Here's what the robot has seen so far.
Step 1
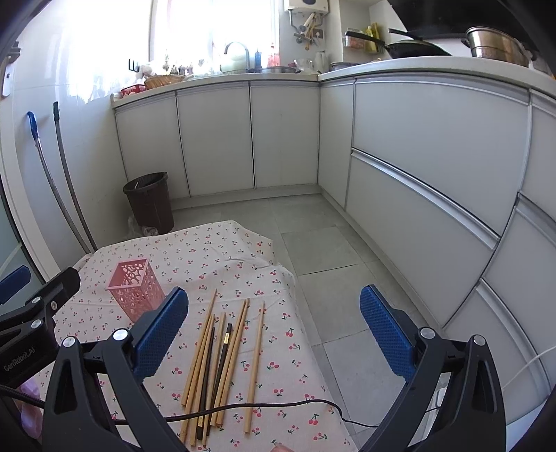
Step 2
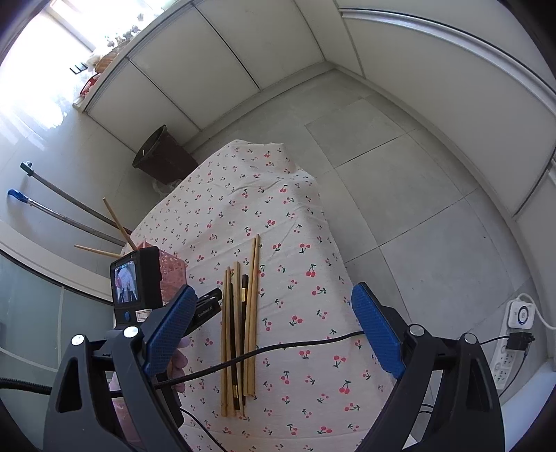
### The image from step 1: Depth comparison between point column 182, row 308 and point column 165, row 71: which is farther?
point column 165, row 71

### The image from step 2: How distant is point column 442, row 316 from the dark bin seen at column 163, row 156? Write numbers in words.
one hundred seventeen centimetres

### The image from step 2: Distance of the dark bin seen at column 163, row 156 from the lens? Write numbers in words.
eighty-seven centimetres

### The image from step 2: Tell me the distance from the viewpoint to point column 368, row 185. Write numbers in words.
fifty-six centimetres

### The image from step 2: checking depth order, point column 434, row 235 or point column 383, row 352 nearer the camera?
point column 383, row 352

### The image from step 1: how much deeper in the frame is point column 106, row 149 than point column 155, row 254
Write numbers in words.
thirty-two centimetres

